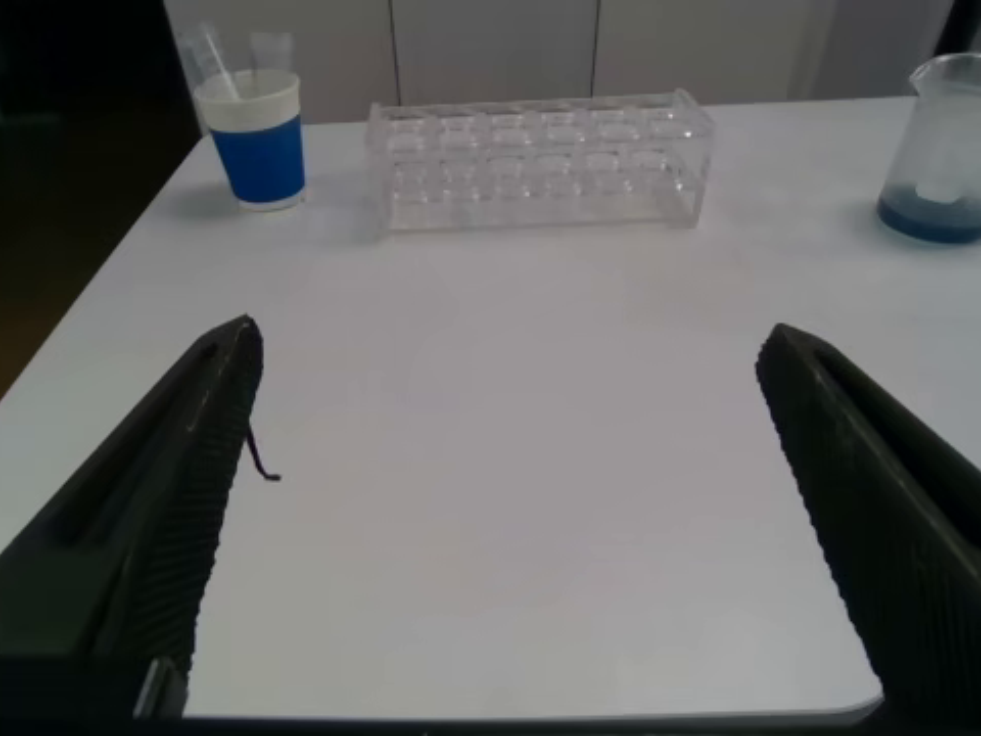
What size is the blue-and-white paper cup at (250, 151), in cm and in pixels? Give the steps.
Actual size: about 10.6 cm
Edges: (245, 71), (255, 210)
Size in the image = sqrt((255 - 245)^2 + (210 - 71)^2) = 139 px
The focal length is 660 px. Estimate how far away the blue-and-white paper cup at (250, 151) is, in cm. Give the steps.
Distance from the camera = focal length * actual size / size in the image = 660 * 10.6 / 139 = 50.3 cm
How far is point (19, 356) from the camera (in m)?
1.698
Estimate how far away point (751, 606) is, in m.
0.262
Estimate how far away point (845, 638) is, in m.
0.250
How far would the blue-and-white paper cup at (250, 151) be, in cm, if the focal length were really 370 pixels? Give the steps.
Distance from the camera = focal length * actual size / size in the image = 370 * 10.6 / 139 = 28.2 cm
